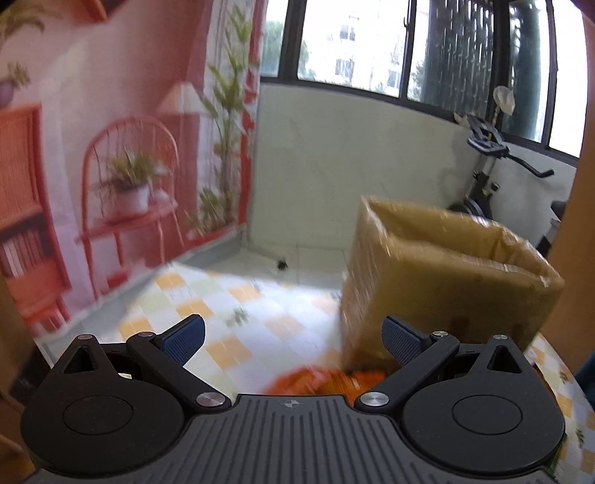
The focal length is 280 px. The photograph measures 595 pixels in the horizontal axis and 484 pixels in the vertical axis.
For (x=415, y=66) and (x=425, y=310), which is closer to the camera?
(x=425, y=310)

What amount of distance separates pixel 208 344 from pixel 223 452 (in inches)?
14.33

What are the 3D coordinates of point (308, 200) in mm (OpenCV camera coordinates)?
(99, -284, 1604)

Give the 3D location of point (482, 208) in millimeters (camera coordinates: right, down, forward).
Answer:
(955, -204, 1136)

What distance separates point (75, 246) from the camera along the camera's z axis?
0.64 metres

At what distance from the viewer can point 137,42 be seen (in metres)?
0.56

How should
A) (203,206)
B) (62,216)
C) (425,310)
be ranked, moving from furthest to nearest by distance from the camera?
(203,206) → (62,216) → (425,310)

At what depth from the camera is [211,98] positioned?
943mm

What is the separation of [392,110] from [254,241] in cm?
113.0

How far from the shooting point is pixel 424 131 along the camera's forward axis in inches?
54.31

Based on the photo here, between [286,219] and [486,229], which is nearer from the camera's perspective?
[486,229]

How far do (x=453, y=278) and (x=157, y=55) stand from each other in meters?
0.97

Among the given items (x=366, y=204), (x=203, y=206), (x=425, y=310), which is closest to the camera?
(x=425, y=310)

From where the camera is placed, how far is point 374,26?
121.6cm

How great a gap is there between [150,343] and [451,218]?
443mm

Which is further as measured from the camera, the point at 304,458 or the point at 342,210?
the point at 342,210

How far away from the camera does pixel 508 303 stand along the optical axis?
0.24 metres

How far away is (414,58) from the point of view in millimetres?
1293

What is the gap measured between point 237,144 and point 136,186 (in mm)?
542

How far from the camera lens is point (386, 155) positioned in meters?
1.46

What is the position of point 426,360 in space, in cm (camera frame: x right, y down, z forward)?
(4.3, 3.5, 7.5)

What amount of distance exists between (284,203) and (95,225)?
42.87 inches

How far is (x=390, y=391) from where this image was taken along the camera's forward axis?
62 millimetres
